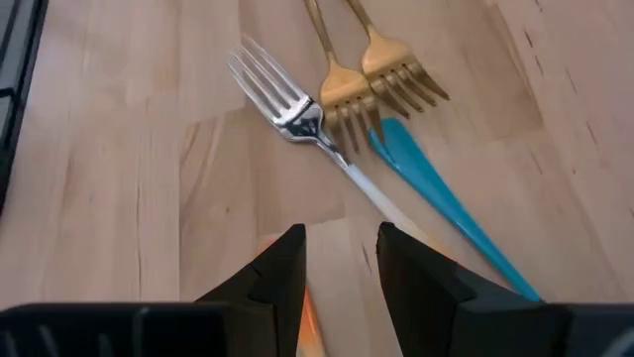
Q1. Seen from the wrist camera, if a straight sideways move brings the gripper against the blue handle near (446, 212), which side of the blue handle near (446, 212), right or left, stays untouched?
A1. right

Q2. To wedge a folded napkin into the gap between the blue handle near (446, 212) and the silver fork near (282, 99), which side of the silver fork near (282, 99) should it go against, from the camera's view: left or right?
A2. right

